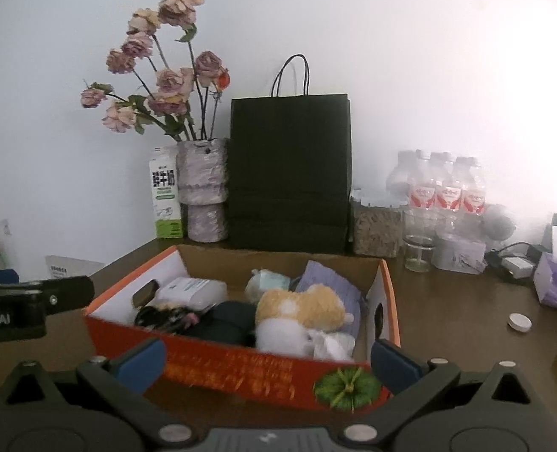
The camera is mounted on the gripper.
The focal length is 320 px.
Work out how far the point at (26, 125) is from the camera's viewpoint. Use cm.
97.8 centimetres
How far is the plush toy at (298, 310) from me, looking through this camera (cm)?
33.0 centimetres
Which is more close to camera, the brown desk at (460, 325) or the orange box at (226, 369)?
the orange box
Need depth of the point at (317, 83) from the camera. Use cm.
67.4 centimetres
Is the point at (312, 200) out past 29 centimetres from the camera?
yes
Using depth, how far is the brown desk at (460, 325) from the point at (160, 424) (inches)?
17.8 inches
